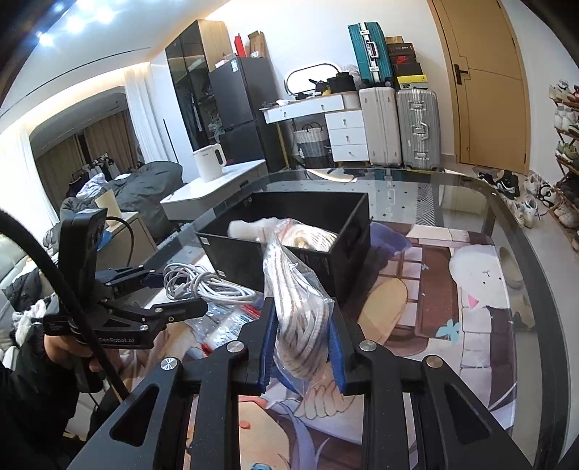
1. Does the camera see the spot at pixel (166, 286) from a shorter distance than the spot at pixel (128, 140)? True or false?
true
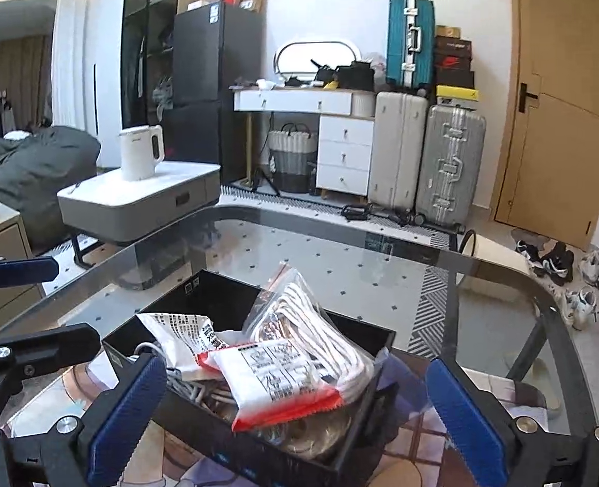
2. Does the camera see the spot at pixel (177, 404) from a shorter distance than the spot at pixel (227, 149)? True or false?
true
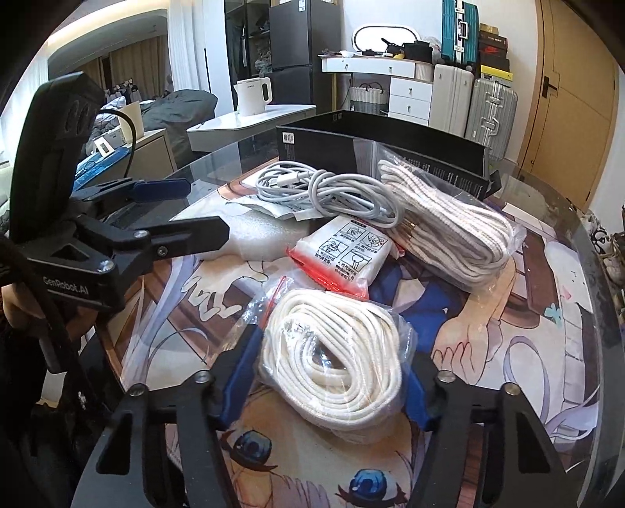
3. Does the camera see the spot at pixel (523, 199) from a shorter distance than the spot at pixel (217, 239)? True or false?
false
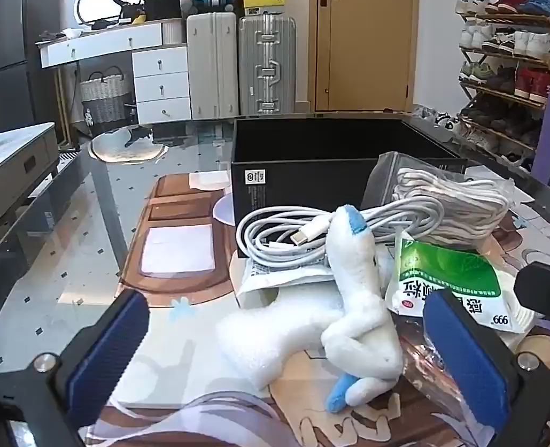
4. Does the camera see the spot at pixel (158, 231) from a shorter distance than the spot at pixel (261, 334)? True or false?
false
